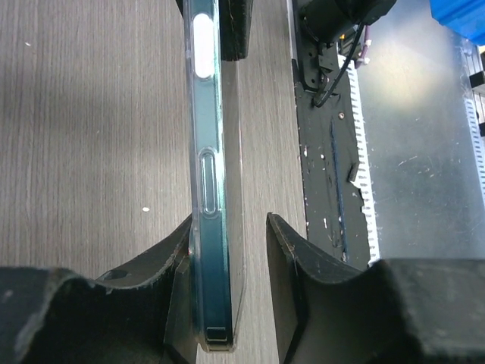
> How far is the phone seen at <216, 246> from the end effector fingertips, in centimeters? No need to be exact. Use a full sentence.
Measured at the fingertips, my distance to the phone seen at <216, 246> is 6 centimeters.
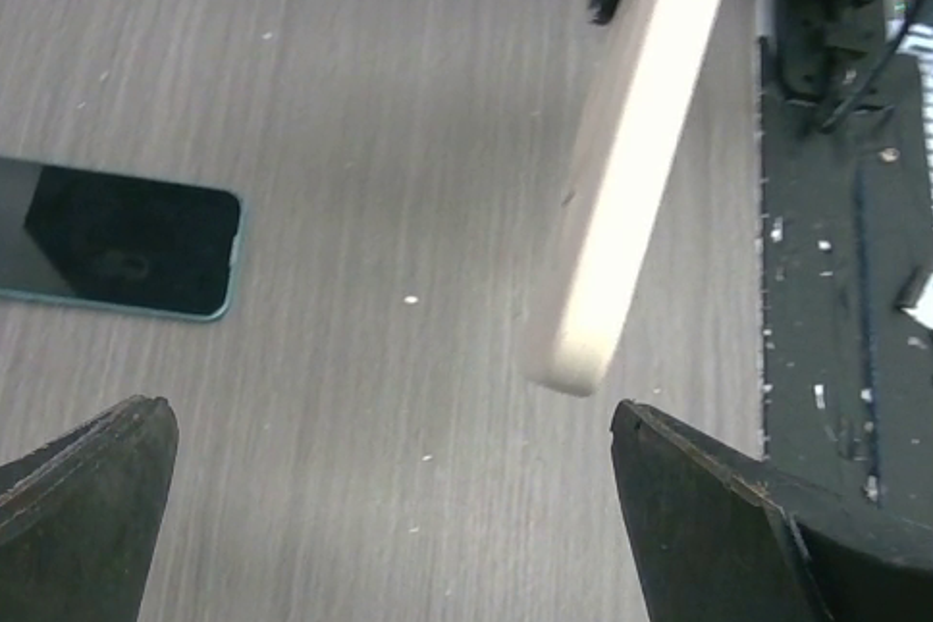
> How far is the phone seen at <27, 230> from the end effector fingertips, in centimeters? No need to be exact. Use a full sentence.
Measured at the fingertips, my distance to the phone seen at <27, 230> is 29 centimeters.
